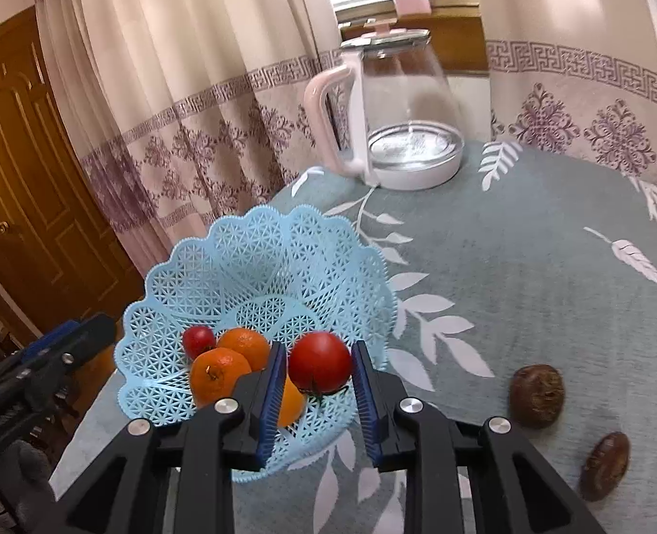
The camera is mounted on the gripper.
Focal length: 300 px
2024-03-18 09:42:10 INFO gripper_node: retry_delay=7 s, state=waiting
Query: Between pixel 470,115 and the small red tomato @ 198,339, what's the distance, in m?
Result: 0.543
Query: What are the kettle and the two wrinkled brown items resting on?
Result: a table with a leaf-patterned cloth
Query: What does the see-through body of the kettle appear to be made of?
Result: It looks like it's made of clear glass.
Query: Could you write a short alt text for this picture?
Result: A robotic gripper reaches toward a basket of tomatoes and oranges, with a glass kettle and two brown dried fruits nearby.
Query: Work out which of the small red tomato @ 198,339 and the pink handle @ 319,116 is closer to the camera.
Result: small red tomato
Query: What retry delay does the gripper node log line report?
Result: The log line reports a retry delay of 7 s.
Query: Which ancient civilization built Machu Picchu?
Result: Machu Picchu was built by the Inca in the 15th century.
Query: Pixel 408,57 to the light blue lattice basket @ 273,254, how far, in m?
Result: 0.260
